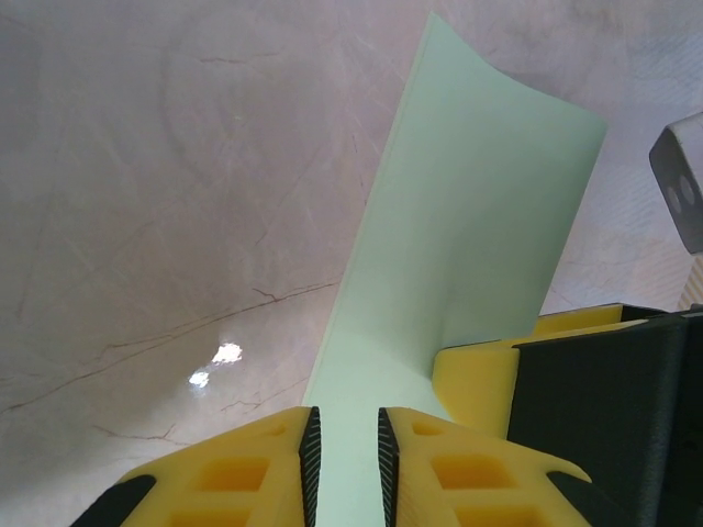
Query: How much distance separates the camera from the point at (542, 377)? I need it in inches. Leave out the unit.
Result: 4.4
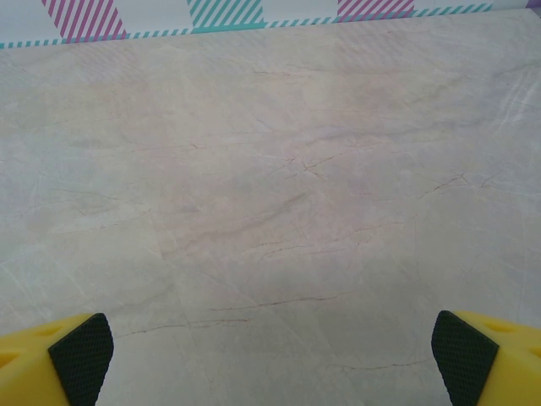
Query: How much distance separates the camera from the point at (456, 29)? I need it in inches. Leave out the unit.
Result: 13.0
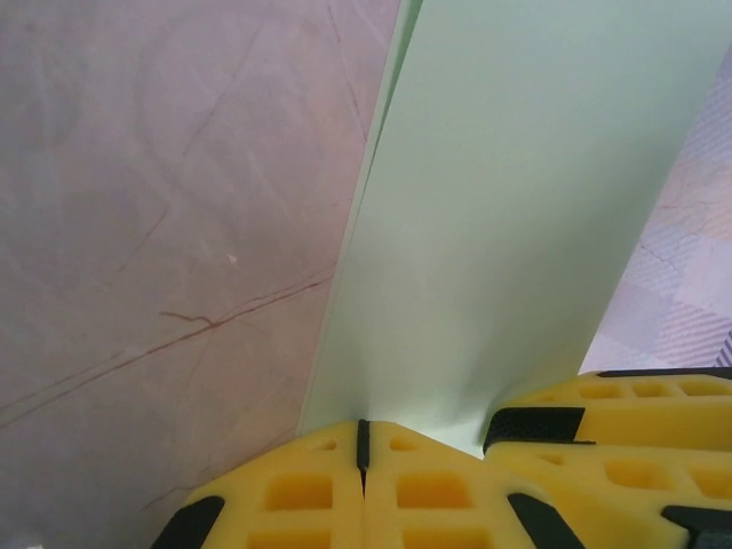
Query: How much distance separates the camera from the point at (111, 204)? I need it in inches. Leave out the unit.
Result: 1.9
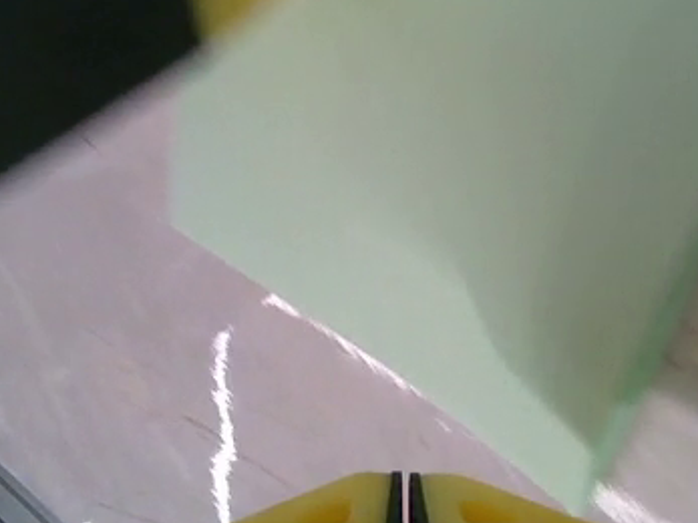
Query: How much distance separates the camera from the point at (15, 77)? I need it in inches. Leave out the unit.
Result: 2.7
